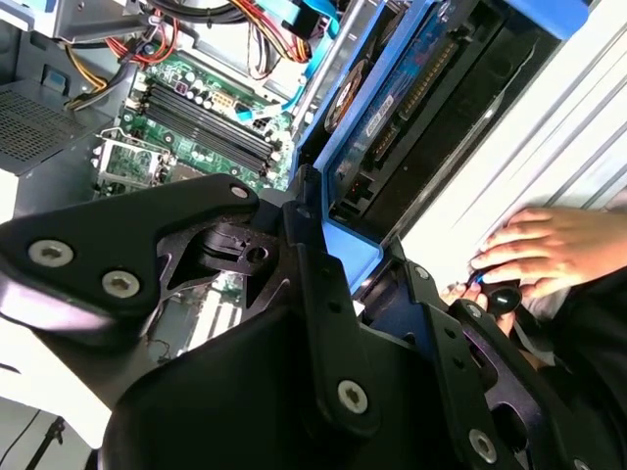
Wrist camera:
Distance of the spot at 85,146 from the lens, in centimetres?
About 36.2cm.
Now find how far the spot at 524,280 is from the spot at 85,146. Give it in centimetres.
About 49.6cm.
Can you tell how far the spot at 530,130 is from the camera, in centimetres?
About 40.6cm.
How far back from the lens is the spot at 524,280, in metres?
About 0.458m.
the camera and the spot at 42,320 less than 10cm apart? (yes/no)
Yes.
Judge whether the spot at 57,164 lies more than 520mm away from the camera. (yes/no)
No.
